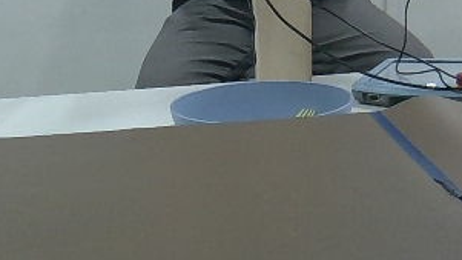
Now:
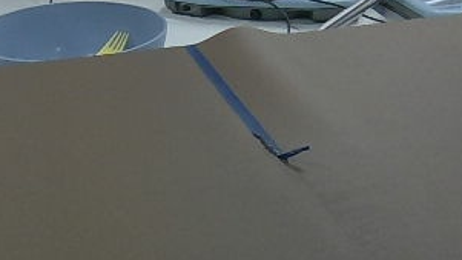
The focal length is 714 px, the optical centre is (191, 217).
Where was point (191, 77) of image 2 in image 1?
[373, 135]
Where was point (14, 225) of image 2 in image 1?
[197, 236]
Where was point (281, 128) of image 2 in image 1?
out of view
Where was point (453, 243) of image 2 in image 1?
out of view
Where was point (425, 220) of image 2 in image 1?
out of view
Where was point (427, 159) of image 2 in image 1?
out of view
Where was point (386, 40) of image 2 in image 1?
out of view
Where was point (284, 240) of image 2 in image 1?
out of view
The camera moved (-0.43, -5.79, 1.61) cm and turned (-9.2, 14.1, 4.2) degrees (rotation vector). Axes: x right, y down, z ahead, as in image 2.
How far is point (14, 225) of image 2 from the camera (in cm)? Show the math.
In image 1: (197, 236)
Lens distortion: small
Without the rotation = (197, 236) rotated by (9.2, -14.1, -4.2) degrees = (14, 125)
Shift in y = 125 - 225 = -100 px
Pixels from centre = 125 - 217 = -92 px
Depth = (focal length · move down - pixels from centre · move ahead) / shift = (714 · (-5.79) - (-92) · 1.61) / (-100) = (-4134.06 - (-148.12)) / (-100) = -3985.94 / (-100) = 39.9 cm
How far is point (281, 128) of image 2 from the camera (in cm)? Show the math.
In image 1: out of view, so can't triangulate
Depth by eye ≈ 49.8 cm
